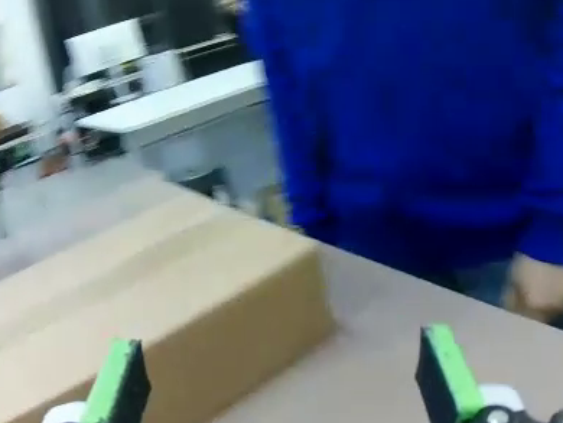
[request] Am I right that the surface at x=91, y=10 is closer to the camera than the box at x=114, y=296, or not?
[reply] no
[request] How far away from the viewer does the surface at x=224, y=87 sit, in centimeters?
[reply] ~200.8cm
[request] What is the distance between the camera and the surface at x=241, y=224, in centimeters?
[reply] ~53.0cm
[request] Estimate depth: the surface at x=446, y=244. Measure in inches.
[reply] ~24.7in
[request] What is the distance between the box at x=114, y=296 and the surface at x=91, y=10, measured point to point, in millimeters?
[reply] ~5836mm
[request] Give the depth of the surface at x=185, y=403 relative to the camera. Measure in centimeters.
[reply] ~39.6cm
